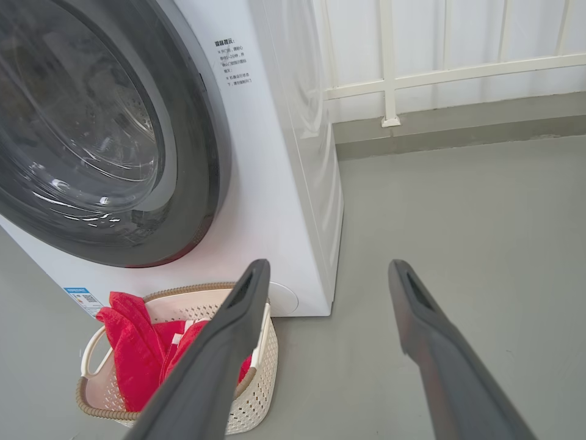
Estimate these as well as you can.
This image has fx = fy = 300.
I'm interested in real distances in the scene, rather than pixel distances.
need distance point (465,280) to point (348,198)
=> My estimate is 47.7 cm.
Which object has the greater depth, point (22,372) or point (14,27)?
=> Point (22,372) sits farther back.
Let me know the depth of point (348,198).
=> Somewhere near 100.2 cm.
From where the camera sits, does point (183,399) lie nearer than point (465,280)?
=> yep
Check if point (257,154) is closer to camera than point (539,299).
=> yep
